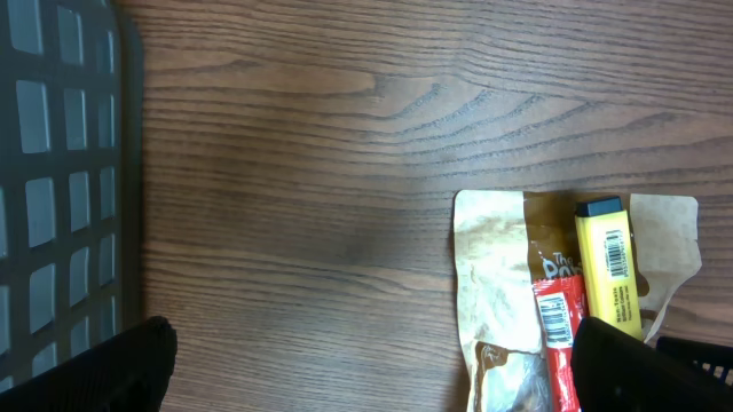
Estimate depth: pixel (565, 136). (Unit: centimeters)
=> Approx. 23.3 centimeters
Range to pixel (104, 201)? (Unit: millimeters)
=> Approx. 189 millimeters
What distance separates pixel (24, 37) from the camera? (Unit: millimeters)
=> Approx. 132 millimeters
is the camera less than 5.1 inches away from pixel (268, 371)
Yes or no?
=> No
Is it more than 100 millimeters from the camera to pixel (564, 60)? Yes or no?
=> Yes
